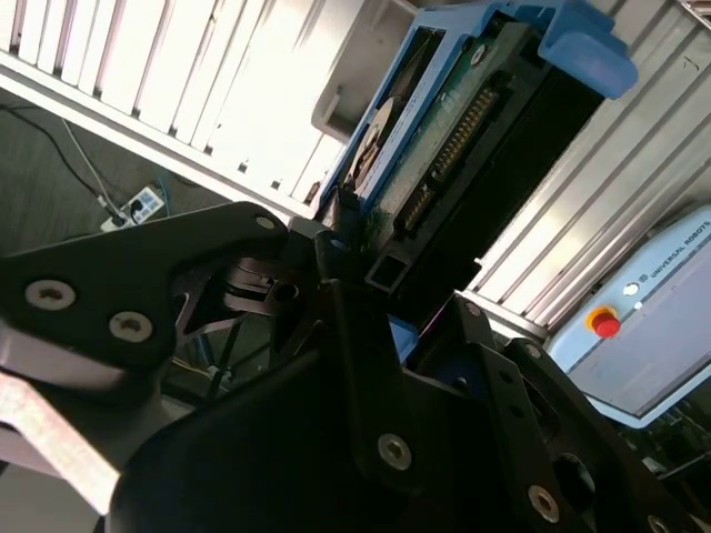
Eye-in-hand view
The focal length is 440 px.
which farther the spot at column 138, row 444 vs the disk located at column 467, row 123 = the disk located at column 467, row 123
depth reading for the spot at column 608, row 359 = 57.4 cm
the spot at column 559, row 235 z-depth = 52.3 cm
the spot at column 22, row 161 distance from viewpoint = 135.1 cm
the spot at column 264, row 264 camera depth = 10.8 cm
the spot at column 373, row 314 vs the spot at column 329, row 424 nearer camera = the spot at column 329, row 424
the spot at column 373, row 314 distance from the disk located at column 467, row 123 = 5.0 cm
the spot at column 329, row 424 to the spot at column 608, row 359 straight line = 61.4 cm
